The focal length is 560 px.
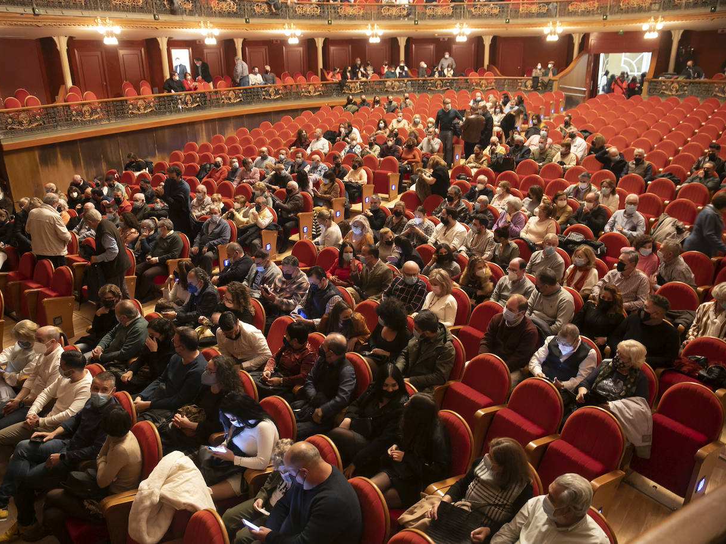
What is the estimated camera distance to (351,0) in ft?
69.0

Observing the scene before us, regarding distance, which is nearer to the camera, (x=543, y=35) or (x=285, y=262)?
(x=285, y=262)

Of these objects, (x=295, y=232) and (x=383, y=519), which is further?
(x=295, y=232)

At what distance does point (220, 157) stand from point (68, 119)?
143 inches

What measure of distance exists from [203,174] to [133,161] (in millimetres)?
1853

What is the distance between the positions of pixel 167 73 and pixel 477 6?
1186 cm

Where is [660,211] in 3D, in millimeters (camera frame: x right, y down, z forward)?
(4107, -841, 7854)

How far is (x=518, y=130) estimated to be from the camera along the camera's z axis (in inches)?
548

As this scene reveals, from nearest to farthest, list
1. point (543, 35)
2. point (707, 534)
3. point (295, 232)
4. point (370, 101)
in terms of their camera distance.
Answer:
point (707, 534)
point (295, 232)
point (370, 101)
point (543, 35)

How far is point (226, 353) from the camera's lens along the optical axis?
494 cm

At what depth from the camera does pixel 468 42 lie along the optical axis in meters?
25.0

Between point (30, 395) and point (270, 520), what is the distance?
2.64 m

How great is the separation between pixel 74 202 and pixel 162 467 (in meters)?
7.84

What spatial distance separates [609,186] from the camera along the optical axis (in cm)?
759

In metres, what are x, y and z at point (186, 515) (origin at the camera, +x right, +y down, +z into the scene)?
(-1.01, 1.39, 3.18)

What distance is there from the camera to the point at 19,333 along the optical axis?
4.74 meters

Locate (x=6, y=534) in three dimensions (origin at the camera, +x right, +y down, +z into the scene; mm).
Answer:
(-2444, 1799, 3772)

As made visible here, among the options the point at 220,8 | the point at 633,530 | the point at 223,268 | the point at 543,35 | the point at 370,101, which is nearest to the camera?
the point at 633,530

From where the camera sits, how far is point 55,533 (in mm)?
3610

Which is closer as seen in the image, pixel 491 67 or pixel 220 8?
pixel 220 8

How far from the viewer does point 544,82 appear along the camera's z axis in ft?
66.1

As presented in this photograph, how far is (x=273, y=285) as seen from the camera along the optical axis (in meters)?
5.92

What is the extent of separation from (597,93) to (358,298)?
2044 centimetres
